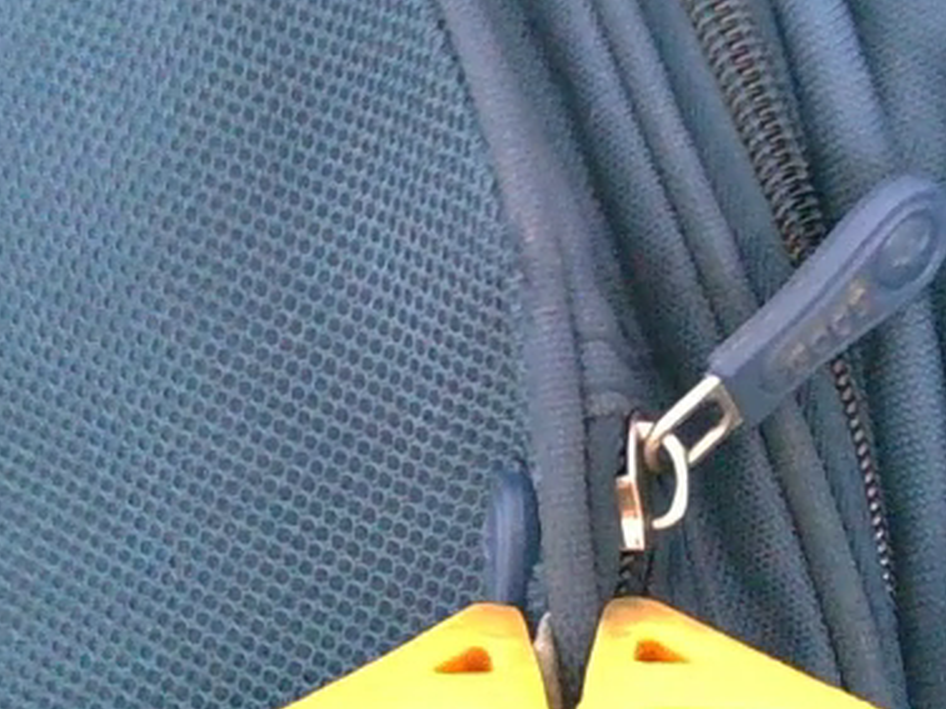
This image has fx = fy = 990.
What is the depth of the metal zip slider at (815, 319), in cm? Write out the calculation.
Actual size ≈ 4.5 cm
Edges: (636, 493), (945, 194)
Apparent size = √((945 - 636)² + (493 - 194)²) = 430 px
Distance from the camera = focal length × actual size / apparent size = 990 × 4.5 / 430 = 10.4 cm
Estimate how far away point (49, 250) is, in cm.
13.0
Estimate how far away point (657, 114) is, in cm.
12.4
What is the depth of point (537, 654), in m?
0.081
